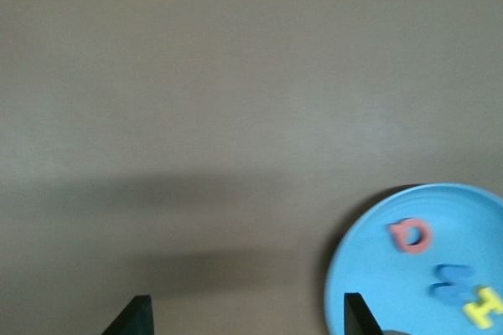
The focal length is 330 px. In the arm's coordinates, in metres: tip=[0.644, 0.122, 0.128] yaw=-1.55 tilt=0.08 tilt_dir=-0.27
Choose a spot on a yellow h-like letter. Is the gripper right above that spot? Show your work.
Yellow h-like letter: at (478, 310)
Going straight down, the gripper lands at: (253, 239)
Offset right in the image ≈ 0.207 m
Offset up in the image ≈ -0.070 m
Image right, in the arm's axes = (cos(yaw), sin(yaw)) = (cos(-1.55), sin(-1.55)) = (0.021, -1.000)
Image up, in the arm's axes = (-sin(yaw), cos(yaw)) = (1.000, 0.021)
Move = offset right * image right + offset up * image up = 0.207 * (0.021, -1.000) + (-0.070) * (1.000, 0.021) = (-0.066, -0.208) m
New position = tip + move = (0.644, 0.122) + (-0.066, -0.208) = (0.578, -0.086) m
Length of the move = sqrt((-0.066)^2 + (-0.208)^2) = 0.218 m
Lined up (within 0.02 m)? 0.218 >= 0.02, so no
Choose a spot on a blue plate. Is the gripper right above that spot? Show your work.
Blue plate: at (481, 233)
Going straight down, the gripper lands at: (253, 239)
Offset right in the image ≈ 0.210 m
Offset up in the image ≈ 0.002 m
Image right, in the arm's axes = (cos(yaw), sin(yaw)) = (cos(-1.55), sin(-1.55)) = (0.021, -1.000)
Image up, in the arm's axes = (-sin(yaw), cos(yaw)) = (1.000, 0.021)
Move = offset right * image right + offset up * image up = 0.210 * (0.021, -1.000) + 0.002 * (1.000, 0.021) = (0.006, -0.210) m
New position = tip + move = (0.644, 0.122) + (0.006, -0.210) = (0.650, -0.088) m
Length of the move = sqrt(0.006^2 + (-0.210)^2) = 0.210 m
Lined up (within 0.02 m)? 0.210 >= 0.02, so no
